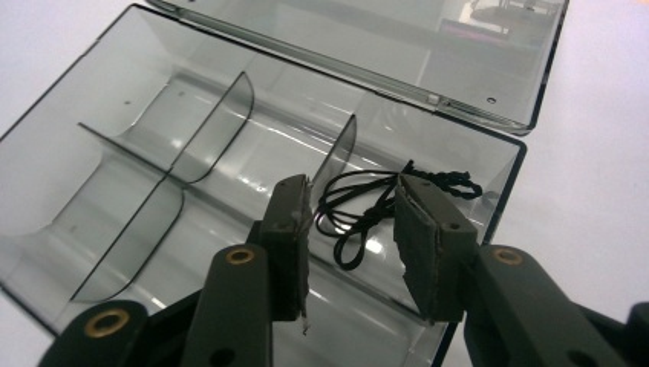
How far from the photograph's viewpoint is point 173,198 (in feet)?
0.501

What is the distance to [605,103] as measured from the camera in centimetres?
15.4

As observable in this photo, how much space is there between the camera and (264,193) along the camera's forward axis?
6.15 inches

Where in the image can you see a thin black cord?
(360, 219)

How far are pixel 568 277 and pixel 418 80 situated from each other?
0.109 m

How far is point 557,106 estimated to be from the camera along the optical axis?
0.511ft

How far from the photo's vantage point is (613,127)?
14.9 cm

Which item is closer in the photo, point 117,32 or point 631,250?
point 631,250

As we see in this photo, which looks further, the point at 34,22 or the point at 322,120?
the point at 34,22

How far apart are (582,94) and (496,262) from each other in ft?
0.467

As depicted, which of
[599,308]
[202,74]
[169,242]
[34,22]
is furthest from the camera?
[34,22]

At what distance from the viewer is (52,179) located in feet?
0.538

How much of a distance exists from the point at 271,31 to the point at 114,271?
15.3 cm

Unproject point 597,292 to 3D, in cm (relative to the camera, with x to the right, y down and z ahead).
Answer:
(10.4, 4.1, 12.5)

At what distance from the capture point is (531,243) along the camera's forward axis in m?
0.134

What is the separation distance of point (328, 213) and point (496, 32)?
0.436ft

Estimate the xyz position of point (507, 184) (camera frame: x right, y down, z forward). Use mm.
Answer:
(57, 0, 103)

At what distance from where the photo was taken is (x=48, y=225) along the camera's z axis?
166 millimetres
